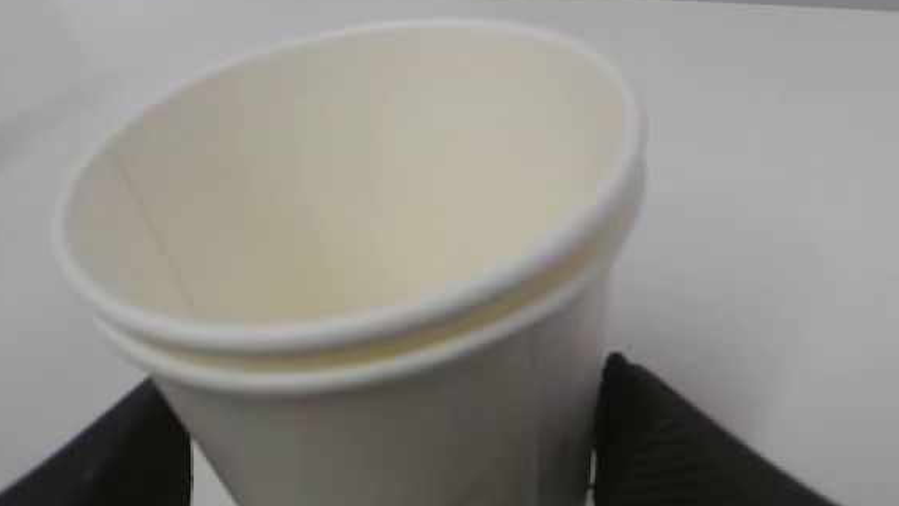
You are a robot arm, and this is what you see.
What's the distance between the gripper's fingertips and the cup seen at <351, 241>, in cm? The fingertips are 3.2 cm from the cup seen at <351, 241>.
